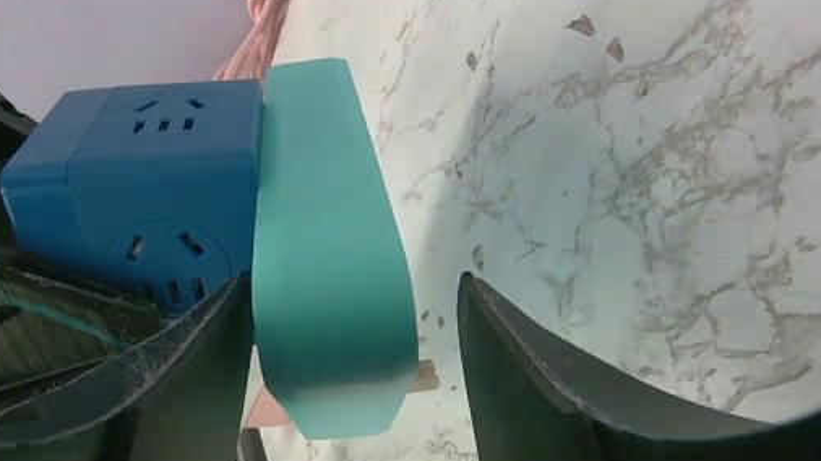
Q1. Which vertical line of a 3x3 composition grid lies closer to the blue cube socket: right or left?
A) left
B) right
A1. A

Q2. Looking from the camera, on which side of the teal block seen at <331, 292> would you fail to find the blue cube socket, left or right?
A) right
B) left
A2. A

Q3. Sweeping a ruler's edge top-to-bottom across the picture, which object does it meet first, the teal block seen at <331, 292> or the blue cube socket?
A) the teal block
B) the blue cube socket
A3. B

